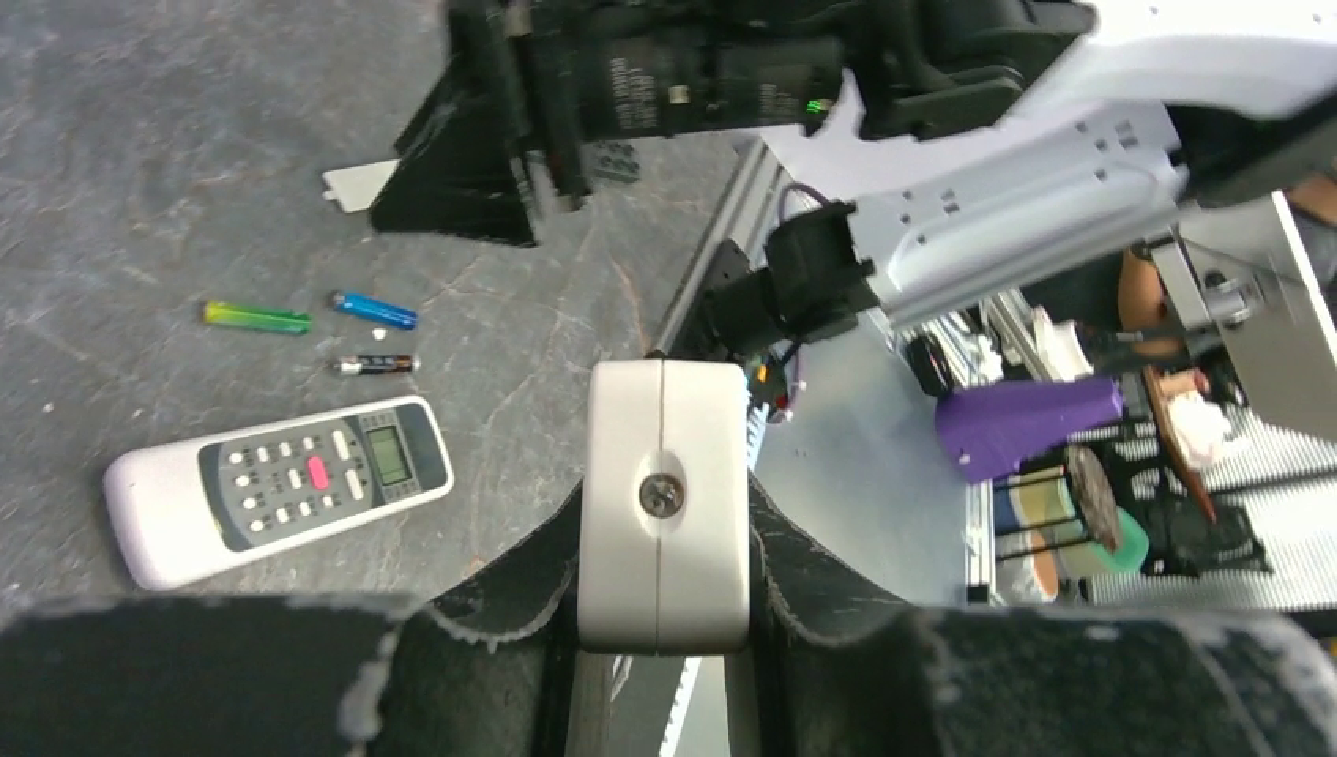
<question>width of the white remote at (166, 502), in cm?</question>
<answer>About 5.3 cm</answer>
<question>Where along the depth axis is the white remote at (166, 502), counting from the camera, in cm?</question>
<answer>About 25.3 cm</answer>
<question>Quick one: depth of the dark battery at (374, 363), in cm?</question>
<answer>About 34.2 cm</answer>
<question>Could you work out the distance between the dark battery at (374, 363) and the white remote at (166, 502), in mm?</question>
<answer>About 111 mm</answer>
